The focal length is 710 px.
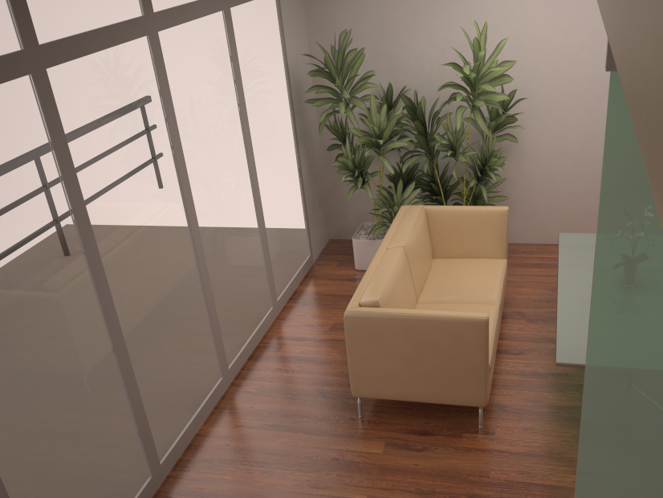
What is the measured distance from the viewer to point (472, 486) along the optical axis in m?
3.88

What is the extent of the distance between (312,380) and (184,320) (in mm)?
1094

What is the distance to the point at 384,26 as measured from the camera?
6325 mm

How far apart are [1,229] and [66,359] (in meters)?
0.72

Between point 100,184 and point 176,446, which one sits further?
point 176,446

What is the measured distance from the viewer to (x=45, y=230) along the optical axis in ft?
10.6

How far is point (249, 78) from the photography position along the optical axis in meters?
5.34

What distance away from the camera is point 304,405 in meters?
4.75

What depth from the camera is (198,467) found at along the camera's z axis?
428 centimetres

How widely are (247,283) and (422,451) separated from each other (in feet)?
6.28

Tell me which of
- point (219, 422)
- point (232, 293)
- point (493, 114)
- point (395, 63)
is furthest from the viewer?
point (395, 63)

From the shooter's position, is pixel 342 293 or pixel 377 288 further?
pixel 342 293

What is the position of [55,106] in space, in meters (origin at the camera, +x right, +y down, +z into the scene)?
(-1.24, -0.63, 3.30)

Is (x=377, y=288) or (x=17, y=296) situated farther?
(x=377, y=288)

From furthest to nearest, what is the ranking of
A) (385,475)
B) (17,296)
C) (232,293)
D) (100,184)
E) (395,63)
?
1. (395,63)
2. (232,293)
3. (385,475)
4. (100,184)
5. (17,296)

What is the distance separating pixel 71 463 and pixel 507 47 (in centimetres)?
472

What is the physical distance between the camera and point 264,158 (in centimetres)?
563

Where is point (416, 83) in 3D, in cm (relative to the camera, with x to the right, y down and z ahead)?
(77, -146, 644)

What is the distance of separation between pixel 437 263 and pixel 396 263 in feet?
3.31

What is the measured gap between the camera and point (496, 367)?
4920 millimetres

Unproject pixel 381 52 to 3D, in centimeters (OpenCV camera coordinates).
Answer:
(45, -172, 642)

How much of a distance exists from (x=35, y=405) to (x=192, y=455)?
56.8 inches

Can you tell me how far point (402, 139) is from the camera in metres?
5.94
